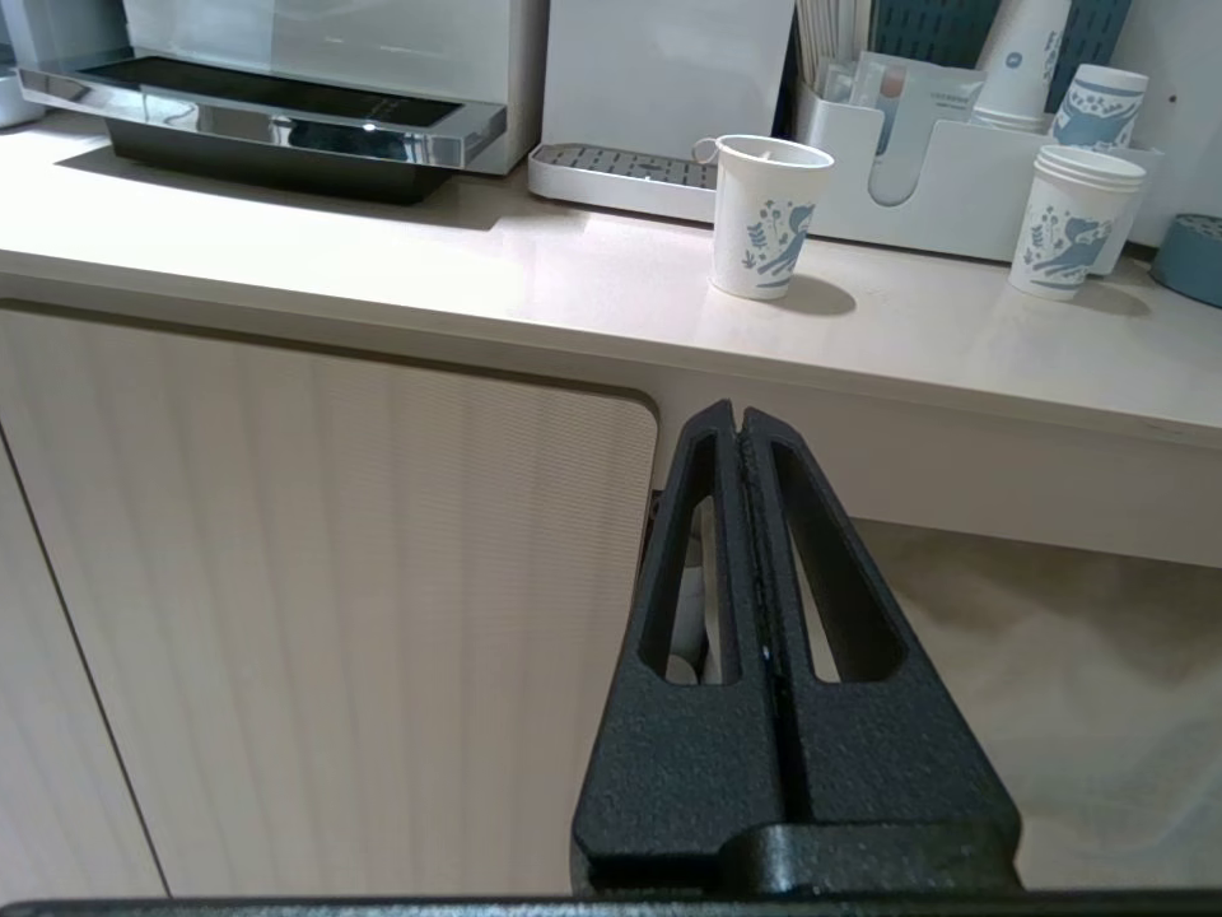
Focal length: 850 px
- width of the paper cup at (x=1092, y=125): 56 mm.
- shallower of the paper cup at (x=1092, y=125) and the white cloth at (x=1183, y=696): The paper cup.
